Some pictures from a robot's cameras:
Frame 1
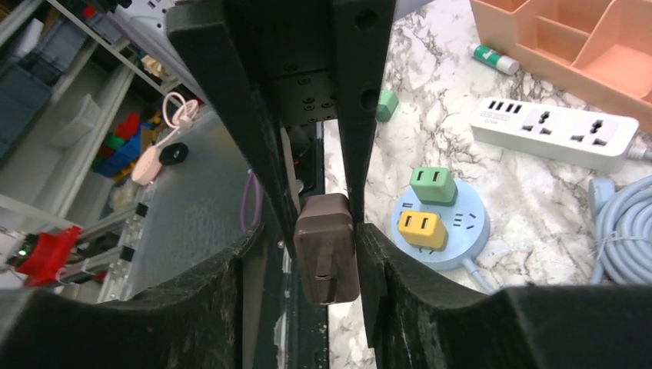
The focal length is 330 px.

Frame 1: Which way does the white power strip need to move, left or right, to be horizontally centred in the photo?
left
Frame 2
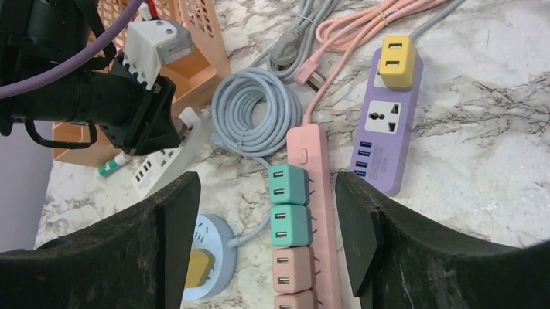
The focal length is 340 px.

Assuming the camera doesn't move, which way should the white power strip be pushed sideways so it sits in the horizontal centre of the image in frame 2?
right
